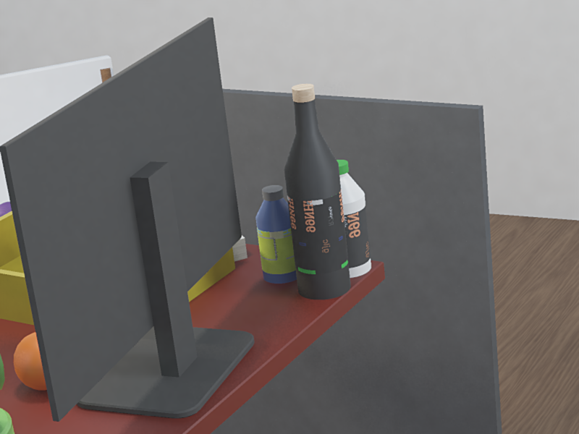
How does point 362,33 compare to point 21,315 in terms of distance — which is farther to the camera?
point 362,33

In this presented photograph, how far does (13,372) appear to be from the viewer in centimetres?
180.4

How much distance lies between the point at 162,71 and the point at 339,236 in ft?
1.188

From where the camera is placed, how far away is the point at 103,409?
167.4 cm

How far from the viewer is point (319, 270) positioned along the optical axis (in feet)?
6.210

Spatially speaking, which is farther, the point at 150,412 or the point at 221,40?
the point at 221,40

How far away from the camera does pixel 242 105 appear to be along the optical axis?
8.124 ft

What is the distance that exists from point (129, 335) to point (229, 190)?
333 millimetres

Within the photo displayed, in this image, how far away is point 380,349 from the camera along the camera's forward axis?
2.522 metres

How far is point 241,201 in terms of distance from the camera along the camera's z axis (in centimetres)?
256.1

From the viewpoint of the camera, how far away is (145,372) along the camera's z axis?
1.741 meters

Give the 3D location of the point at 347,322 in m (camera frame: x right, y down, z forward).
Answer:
(0.108, 0.198, 2.539)

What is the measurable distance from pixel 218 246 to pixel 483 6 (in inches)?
101.94

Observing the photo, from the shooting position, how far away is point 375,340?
8.267 ft

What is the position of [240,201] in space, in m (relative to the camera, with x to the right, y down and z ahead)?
(-0.092, -0.029, 2.562)

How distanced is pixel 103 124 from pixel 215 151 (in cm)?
30.8

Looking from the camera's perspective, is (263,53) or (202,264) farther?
(263,53)
